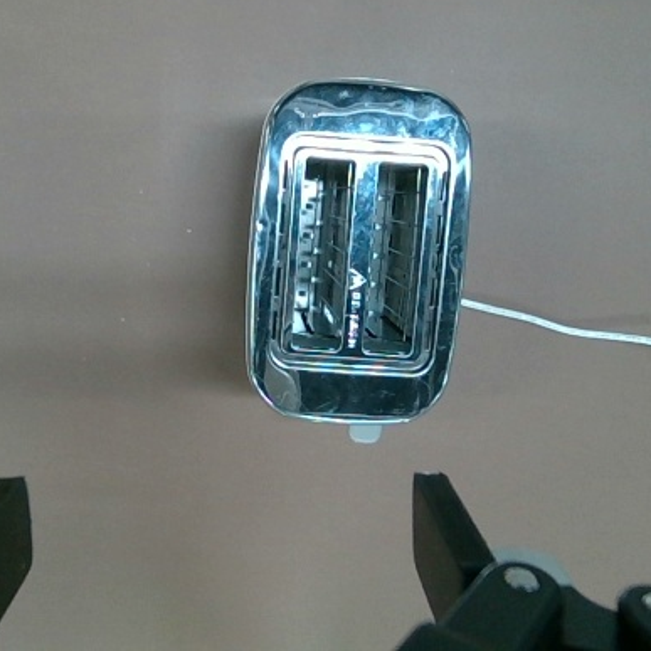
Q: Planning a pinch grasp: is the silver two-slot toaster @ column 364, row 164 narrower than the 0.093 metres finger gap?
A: no
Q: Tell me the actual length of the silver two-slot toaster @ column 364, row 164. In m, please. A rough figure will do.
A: approx. 0.25 metres
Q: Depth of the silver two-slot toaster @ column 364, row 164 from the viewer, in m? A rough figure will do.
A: approx. 0.46 metres
